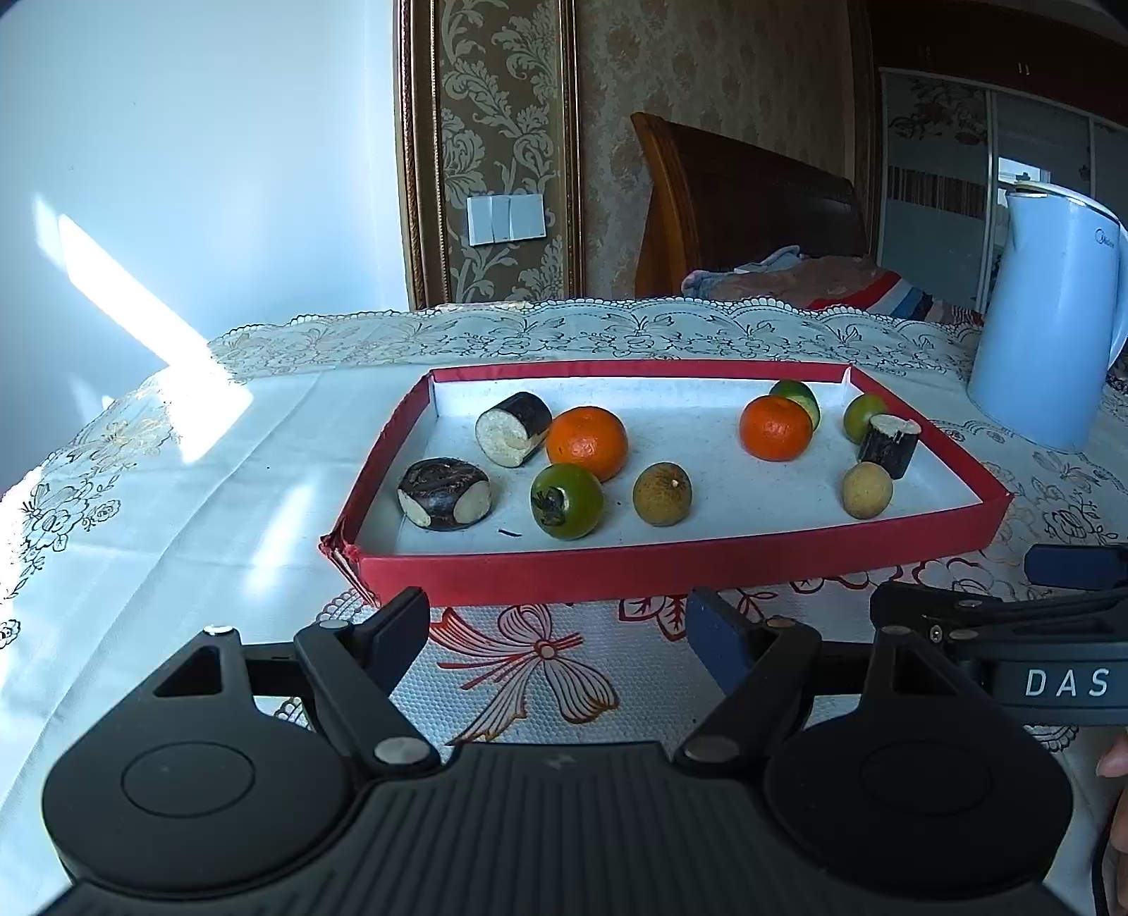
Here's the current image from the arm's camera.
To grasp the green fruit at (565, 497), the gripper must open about 0.033 m.
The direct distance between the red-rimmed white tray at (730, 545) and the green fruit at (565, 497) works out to 0.073 m.
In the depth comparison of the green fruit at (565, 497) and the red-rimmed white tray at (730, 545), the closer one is the red-rimmed white tray.
